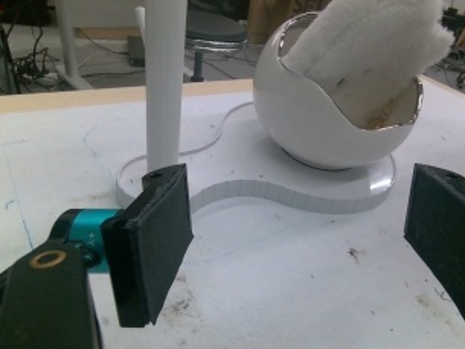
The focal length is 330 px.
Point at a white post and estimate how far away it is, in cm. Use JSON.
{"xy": [165, 16], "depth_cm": 16.1}
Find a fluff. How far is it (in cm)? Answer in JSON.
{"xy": [371, 41], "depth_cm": 21.4}
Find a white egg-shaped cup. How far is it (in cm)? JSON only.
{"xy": [307, 125], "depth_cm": 23.4}
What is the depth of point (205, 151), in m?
0.268
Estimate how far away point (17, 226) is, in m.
0.189
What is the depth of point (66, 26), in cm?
144.1
